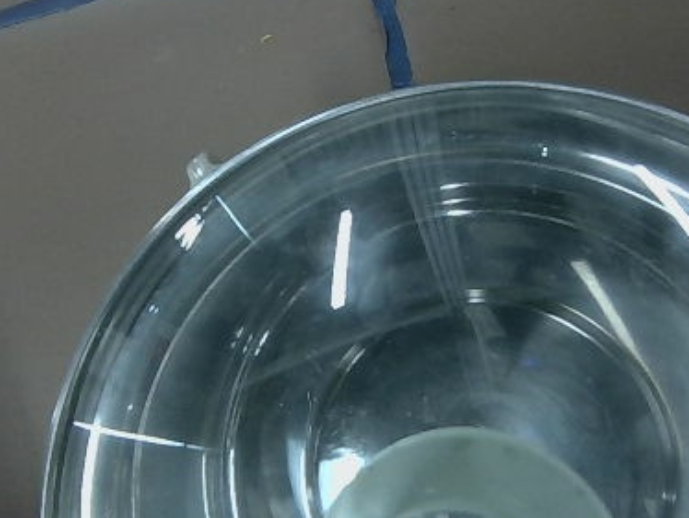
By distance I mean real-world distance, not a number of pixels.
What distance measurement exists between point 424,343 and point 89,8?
219mm

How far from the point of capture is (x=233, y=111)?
0.38 meters

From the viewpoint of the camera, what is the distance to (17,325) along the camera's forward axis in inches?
15.59

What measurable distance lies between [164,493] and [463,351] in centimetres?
11.8

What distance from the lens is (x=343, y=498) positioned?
190mm

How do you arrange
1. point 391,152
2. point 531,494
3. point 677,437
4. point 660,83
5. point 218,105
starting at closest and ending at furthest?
1. point 531,494
2. point 391,152
3. point 677,437
4. point 660,83
5. point 218,105

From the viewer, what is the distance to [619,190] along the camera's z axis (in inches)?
9.59

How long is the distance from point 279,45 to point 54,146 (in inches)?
4.45

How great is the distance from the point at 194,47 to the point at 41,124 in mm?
80

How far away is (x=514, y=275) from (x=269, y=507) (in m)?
0.12

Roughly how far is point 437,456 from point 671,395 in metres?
0.14

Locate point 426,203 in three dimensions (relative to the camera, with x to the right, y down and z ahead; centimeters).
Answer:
(2.6, -1.8, 27.4)

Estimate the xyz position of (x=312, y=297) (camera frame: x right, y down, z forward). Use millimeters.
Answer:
(-11, 13, 296)

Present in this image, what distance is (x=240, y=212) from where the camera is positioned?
25.2 cm

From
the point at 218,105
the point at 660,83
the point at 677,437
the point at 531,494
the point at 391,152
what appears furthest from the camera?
the point at 218,105

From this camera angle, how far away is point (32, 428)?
0.39 m

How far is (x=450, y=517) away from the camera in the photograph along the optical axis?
165mm

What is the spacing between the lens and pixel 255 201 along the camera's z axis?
0.25 metres

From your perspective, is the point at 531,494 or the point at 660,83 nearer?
the point at 531,494

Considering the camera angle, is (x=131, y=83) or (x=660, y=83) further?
(x=131, y=83)

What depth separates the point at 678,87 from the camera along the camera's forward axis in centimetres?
33.9

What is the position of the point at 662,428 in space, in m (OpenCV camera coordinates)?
(0.110, 0.059, 0.293)
